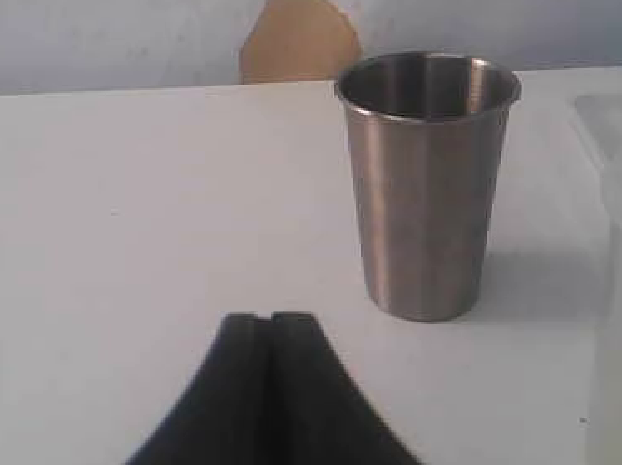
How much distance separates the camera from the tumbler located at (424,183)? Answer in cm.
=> 37.8 cm.
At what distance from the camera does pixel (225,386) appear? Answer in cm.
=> 9.4 cm.
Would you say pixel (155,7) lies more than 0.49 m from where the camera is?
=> Yes.
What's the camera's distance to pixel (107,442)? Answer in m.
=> 0.364 m.
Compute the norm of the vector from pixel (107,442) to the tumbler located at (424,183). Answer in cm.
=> 18.1 cm.
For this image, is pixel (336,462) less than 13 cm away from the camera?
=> Yes.
